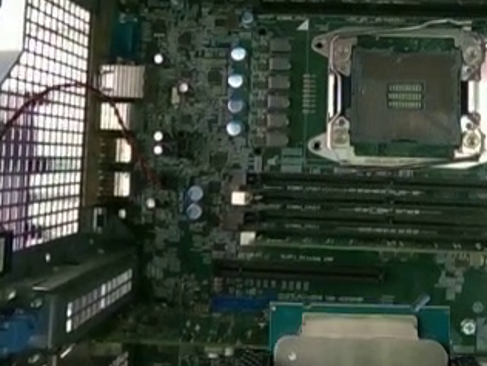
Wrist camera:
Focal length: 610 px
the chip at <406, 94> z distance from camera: 33 cm.
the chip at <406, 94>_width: 6 cm.
